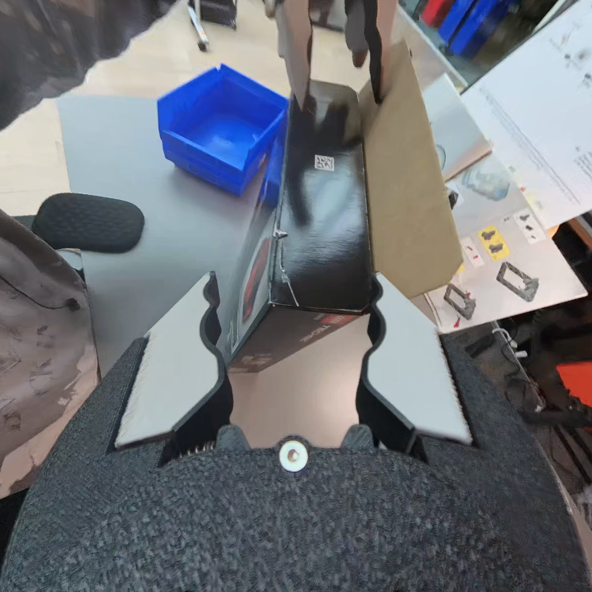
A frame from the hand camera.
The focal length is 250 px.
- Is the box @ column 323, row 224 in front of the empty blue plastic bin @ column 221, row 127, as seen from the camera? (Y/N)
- Y
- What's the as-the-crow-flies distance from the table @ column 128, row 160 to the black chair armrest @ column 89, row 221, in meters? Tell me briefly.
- Best guess: 0.209 meters.
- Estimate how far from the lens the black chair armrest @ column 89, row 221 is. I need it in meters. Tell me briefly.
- I'd estimate 0.508 meters.
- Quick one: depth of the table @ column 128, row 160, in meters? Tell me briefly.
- The depth is 0.612 meters.
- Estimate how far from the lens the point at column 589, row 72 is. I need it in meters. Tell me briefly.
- Maybe 0.347 meters.
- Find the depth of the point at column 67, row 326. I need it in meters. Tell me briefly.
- I'd say 0.383 meters.
